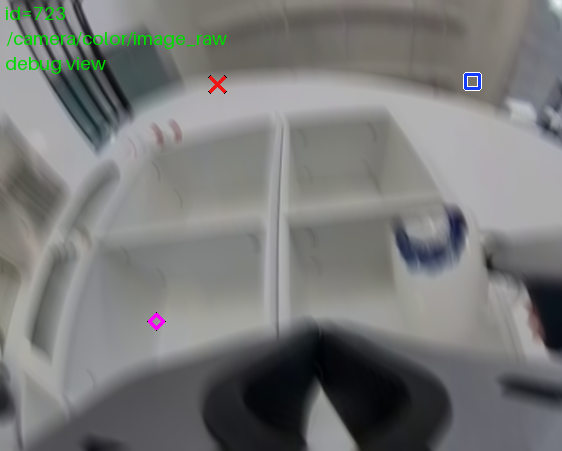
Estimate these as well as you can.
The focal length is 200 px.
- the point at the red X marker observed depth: 178.4 cm
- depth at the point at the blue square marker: 264.1 cm
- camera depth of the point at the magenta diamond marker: 50.5 cm
